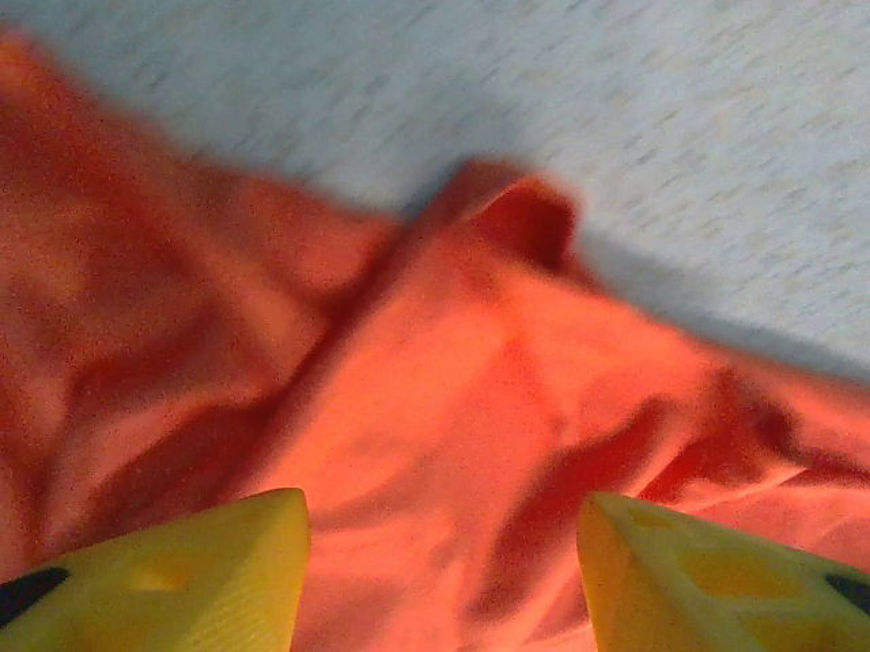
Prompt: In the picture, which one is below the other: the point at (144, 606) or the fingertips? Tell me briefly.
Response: In the picture, the point at (144, 606) is below the fingertips.

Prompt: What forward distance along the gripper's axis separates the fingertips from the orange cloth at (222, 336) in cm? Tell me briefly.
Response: Approximately 3.3 centimeters.

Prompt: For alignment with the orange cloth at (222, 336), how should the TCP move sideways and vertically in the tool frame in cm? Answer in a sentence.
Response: That's 4.8 centimeters to the left and 1.9 centimeters up.

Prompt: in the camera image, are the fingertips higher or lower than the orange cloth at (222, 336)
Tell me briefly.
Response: In the camera image, the fingertips appear lower than the orange cloth at (222, 336).

